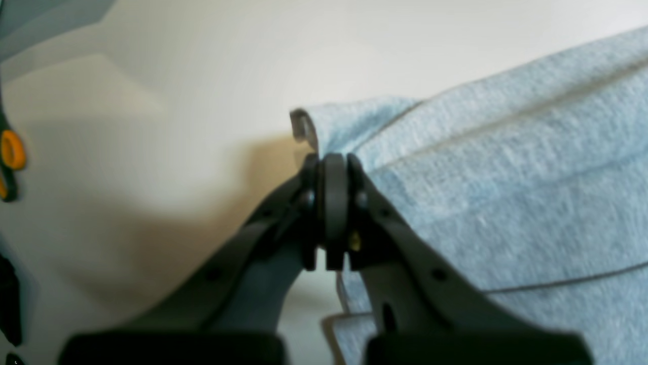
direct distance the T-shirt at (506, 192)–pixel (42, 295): 48cm
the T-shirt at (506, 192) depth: 15cm
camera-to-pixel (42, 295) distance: 32cm
